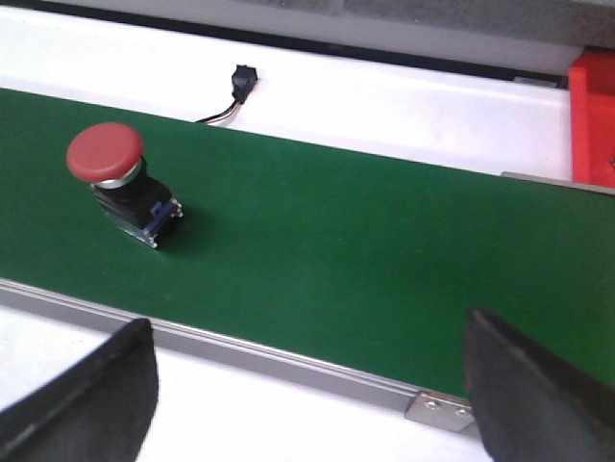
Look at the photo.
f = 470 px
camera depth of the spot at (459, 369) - 252 mm
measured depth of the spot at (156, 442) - 303 mm
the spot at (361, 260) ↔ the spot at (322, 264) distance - 24 mm
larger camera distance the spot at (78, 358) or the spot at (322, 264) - the spot at (78, 358)
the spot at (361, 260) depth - 288 mm
